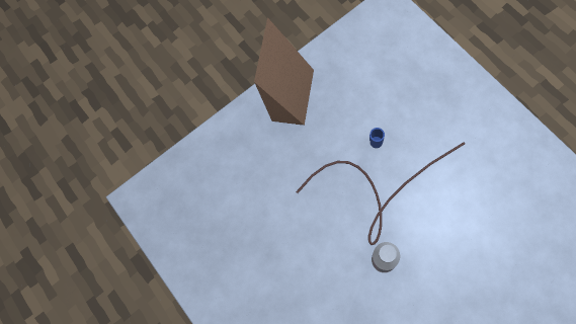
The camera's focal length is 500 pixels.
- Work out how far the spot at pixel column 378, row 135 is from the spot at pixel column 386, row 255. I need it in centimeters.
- 28.4 centimetres
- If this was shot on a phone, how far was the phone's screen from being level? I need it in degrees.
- 18 deg
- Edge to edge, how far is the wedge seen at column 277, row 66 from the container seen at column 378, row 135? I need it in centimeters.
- 14.6 centimetres
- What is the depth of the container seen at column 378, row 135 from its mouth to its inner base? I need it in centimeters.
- 4.5 centimetres
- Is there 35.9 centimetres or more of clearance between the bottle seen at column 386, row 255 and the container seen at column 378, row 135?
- nope
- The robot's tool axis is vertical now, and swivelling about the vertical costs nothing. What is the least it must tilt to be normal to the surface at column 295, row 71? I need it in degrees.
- 71 deg
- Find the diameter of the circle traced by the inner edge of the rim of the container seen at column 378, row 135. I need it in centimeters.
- 2.5 centimetres
